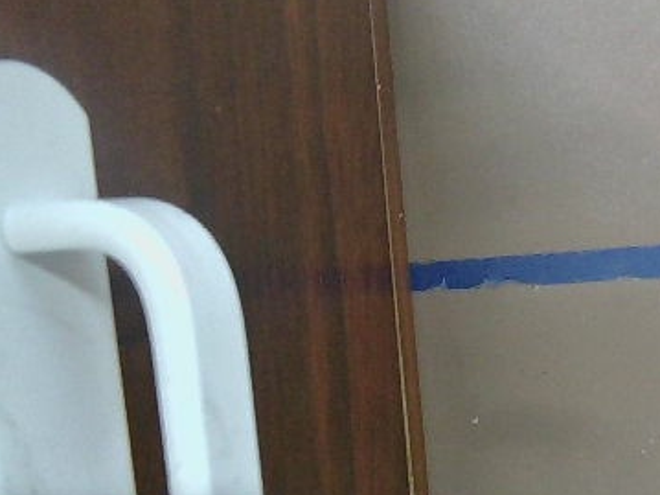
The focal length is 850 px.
- is the white bar handle located at (216,479) further away than 0.3 metres from cam
Yes or no?
= No
- Does the surface at (254,78) appear closer to the camera than the surface at (57,317) in this picture? Yes or no?
= No
- camera to the surface at (500,61) distance pls
Use m. Number only.
= 0.263
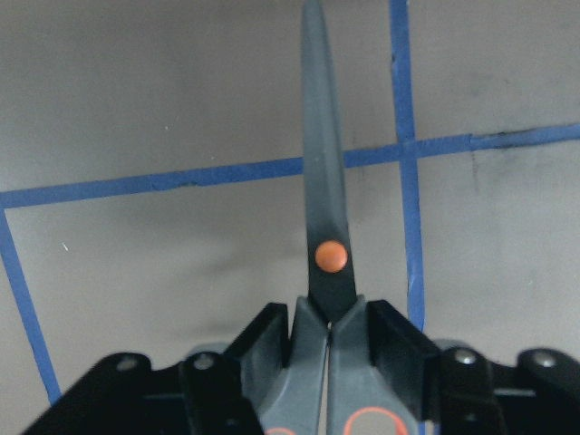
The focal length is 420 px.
- is the surface at (372,382) further away than 0.25 metres from cam
Yes or no?
= No
- Does the surface at (434,418) appear closer to the camera than the scissors located at (325,209) in this picture? Yes or no?
= Yes
- camera to the surface at (566,272) distance pls
Use m. Number only.
= 0.261
